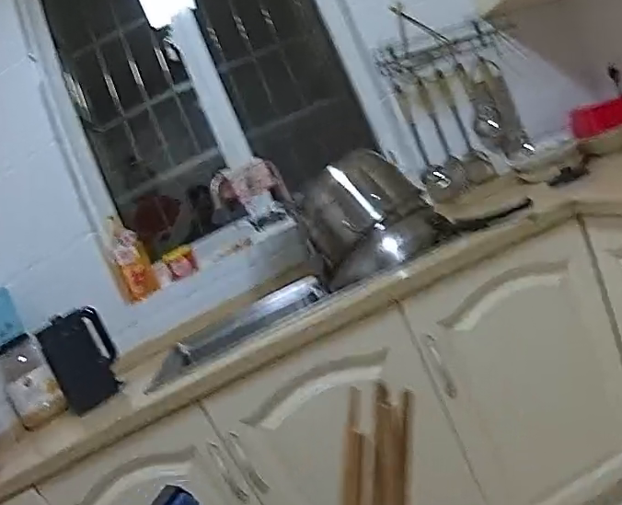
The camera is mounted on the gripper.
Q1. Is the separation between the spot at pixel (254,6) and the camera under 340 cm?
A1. yes

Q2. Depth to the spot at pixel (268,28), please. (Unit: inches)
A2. 65.2

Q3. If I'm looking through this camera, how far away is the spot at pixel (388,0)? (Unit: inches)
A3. 62.6

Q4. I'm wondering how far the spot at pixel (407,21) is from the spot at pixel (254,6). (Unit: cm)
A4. 46.7

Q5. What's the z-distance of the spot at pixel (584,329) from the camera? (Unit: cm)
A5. 110.4

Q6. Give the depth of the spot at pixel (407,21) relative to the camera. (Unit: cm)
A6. 159.1

